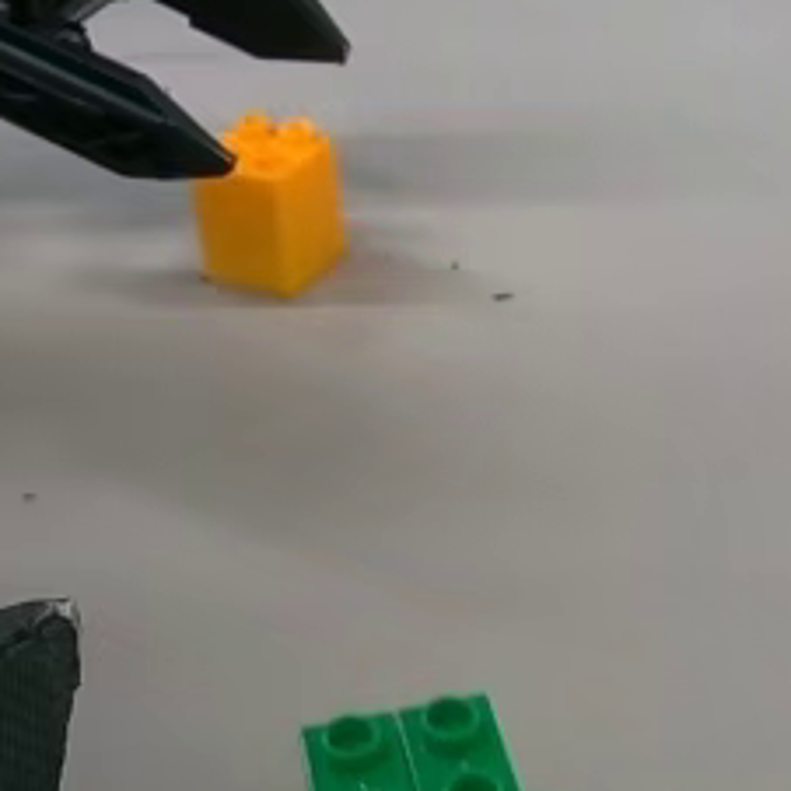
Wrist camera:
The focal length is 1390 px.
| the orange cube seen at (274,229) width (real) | 4.0 centimeters |
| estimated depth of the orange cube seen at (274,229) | 37.2 centimeters |
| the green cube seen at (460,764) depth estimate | 20.2 centimeters |
